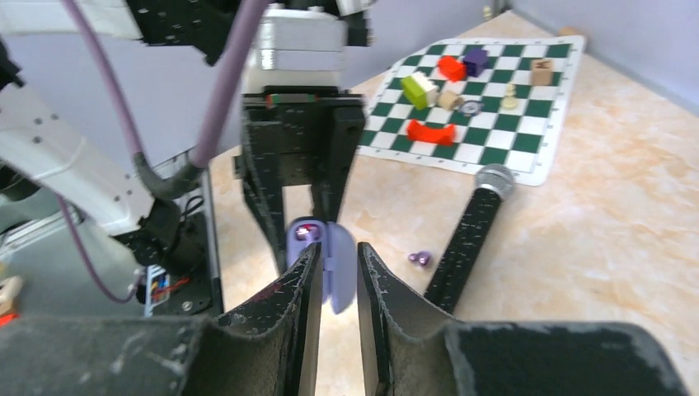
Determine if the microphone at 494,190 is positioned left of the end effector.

No.

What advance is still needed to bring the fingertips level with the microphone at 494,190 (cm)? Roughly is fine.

~22 centimeters.

